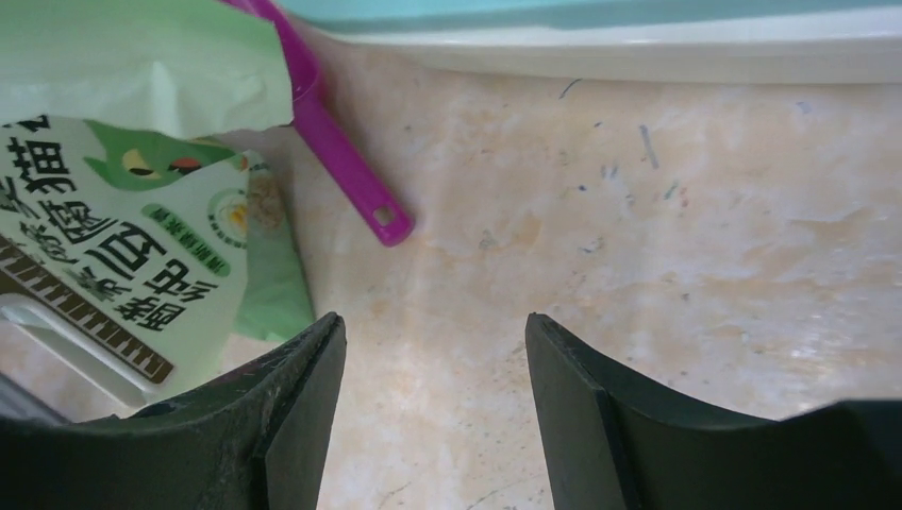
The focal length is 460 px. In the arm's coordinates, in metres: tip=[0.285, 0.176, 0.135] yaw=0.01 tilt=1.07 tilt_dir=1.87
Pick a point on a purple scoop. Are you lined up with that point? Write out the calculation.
Purple scoop: at (386, 218)
Spot straight below the gripper: (542, 320)
Offset right in the image ≈ -0.089 m
Offset up in the image ≈ 0.063 m
Image right, in the arm's axes = (cos(yaw), sin(yaw)) = (cos(0.01), sin(0.01)) = (1.000, 0.010)
Image up, in the arm's axes = (-sin(yaw), cos(yaw)) = (-0.010, 1.000)
Move = offset right × image right + offset up × image up = -0.089 × (1.000, 0.010) + 0.063 × (-0.010, 1.000) = (-0.090, 0.062) m
Target = tip + move = (0.285, 0.176) + (-0.090, 0.062) = (0.195, 0.238) m
Distance to move = √((-0.090)² + 0.062²) = 0.109 m
Lined up (within 0.02 m)? 0.109 ≥ 0.02, so no
